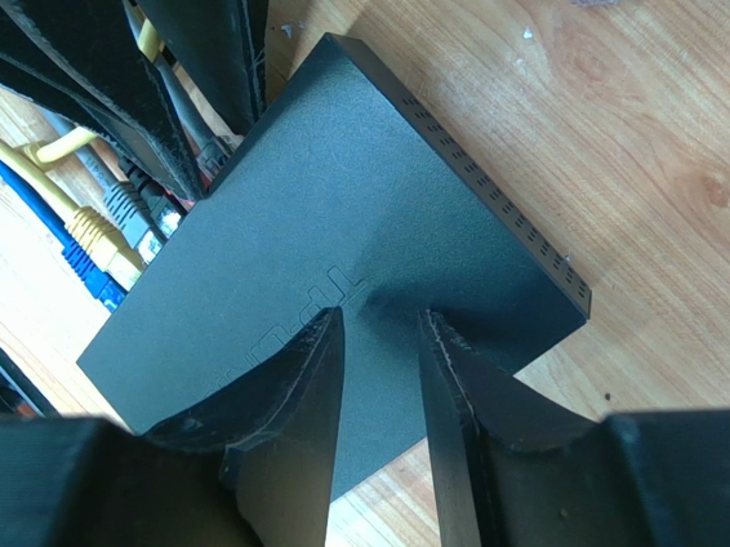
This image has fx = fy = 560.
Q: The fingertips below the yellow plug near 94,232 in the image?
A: Yes.
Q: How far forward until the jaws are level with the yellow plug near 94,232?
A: 50 mm.
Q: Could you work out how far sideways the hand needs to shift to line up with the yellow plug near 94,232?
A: Left 104 mm.
